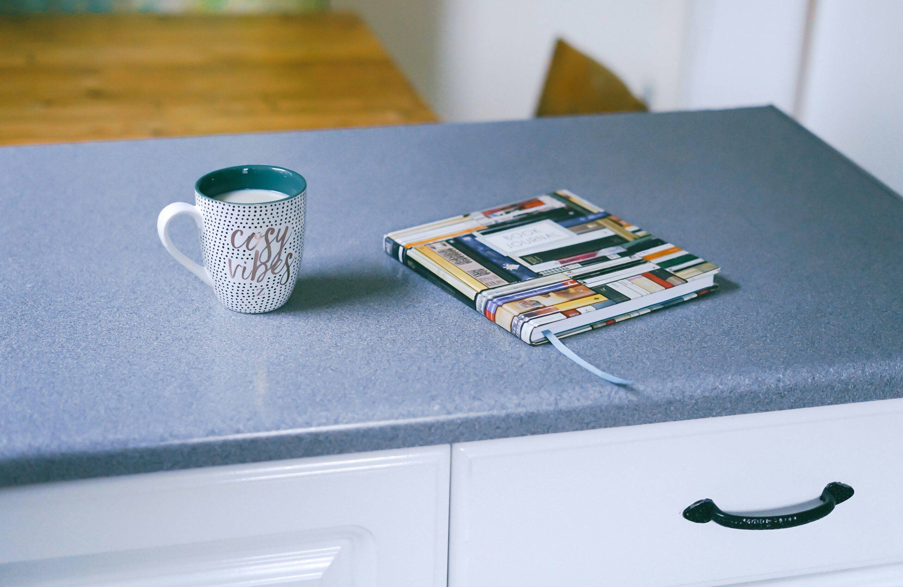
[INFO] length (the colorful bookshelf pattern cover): 24.3 centimetres
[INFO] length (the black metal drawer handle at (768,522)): 11.7 centimetres
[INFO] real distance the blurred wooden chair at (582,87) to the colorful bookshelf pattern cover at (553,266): 126.7 centimetres
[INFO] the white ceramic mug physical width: 9.9 centimetres
